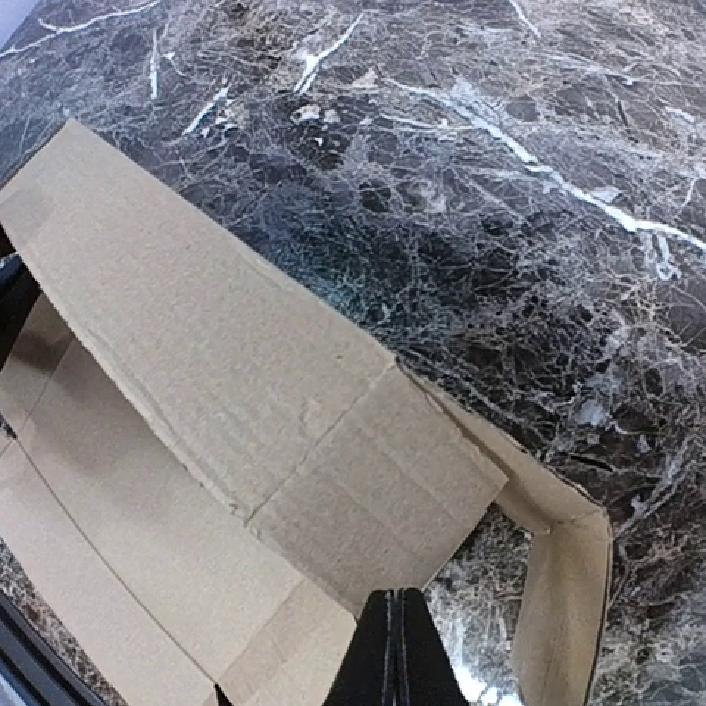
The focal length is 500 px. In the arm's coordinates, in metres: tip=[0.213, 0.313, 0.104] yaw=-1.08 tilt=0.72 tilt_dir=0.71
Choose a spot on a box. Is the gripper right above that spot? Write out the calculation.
Box: pixel (227, 466)
Spot straight below the gripper: (442, 551)
Offset right in the image ≈ -0.032 m
Offset up in the image ≈ 0.029 m
Image right, in the arm's axes = (cos(yaw), sin(yaw)) = (cos(-1.08), sin(-1.08)) = (0.471, -0.882)
Image up, in the arm's axes = (-sin(yaw), cos(yaw)) = (0.882, 0.471)
Move = offset right × image right + offset up × image up = -0.032 × (0.471, -0.882) + 0.029 × (0.882, 0.471) = (0.011, 0.042) m
New position = tip + move = (0.213, 0.313) + (0.011, 0.042) = (0.224, 0.355) m
Length of the move = √(0.011² + 0.042²) = 0.043 m
Lined up (within 0.02 m)? 0.043 ≥ 0.02, so no
